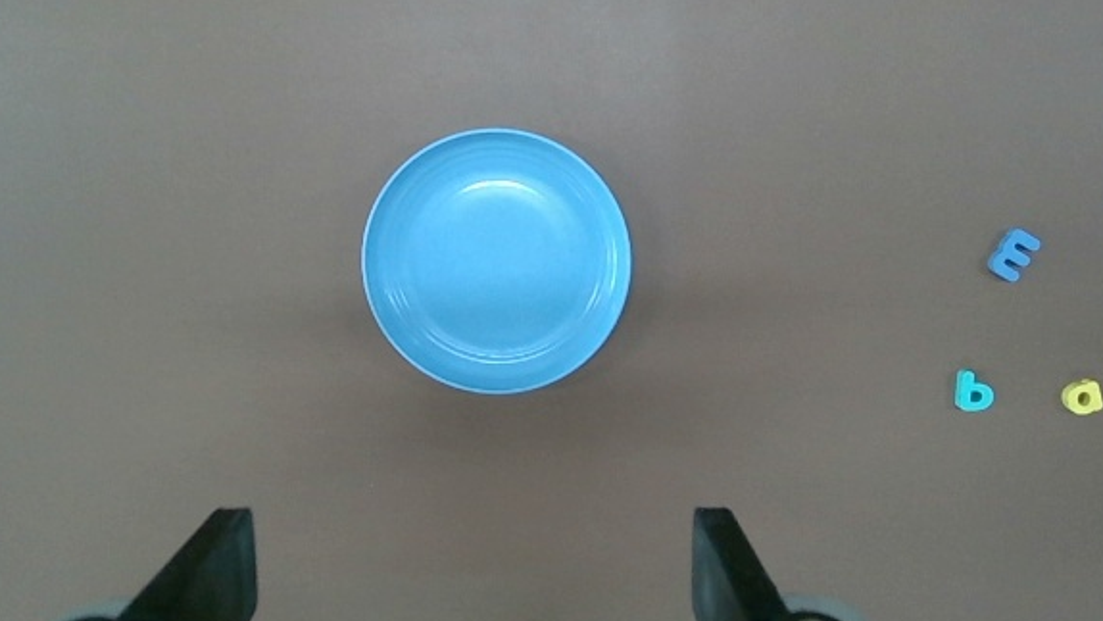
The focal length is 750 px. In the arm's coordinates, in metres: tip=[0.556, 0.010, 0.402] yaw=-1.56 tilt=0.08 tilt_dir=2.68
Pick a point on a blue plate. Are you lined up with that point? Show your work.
Blue plate: pixel (498, 252)
Going straight down, the gripper lands at: (529, 239)
Offset right in the image ≈ -0.023 m
Offset up in the image ≈ -0.011 m
Image right, in the arm's axes = (cos(yaw), sin(yaw)) = (cos(-1.56), sin(-1.56)) = (0.011, -1.000)
Image up, in the arm's axes = (-sin(yaw), cos(yaw)) = (1.000, 0.011)
Move = offset right × image right + offset up × image up = -0.023 × (0.011, -1.000) + (-0.011) × (1.000, 0.011) = (-0.011, 0.023) m
Target = tip + move = (0.556, 0.010) + (-0.011, 0.023) = (0.545, 0.033) m
Distance to move = √((-0.011)² + 0.023²) = 0.025 m
Lined up (within 0.02 m)? 0.025 ≥ 0.02, so no
